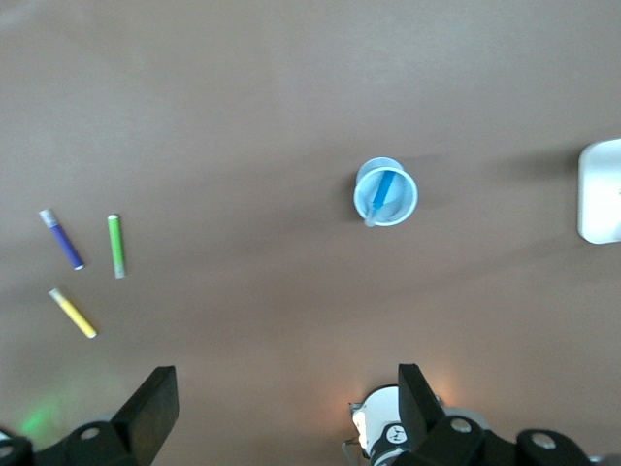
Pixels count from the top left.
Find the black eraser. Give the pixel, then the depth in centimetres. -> No black eraser in this image.
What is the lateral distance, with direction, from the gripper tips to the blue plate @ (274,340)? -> Not visible.
Is the blue cup @ (411,200) left or right of the gripper, and by how much? -> Right by 16.2 cm.
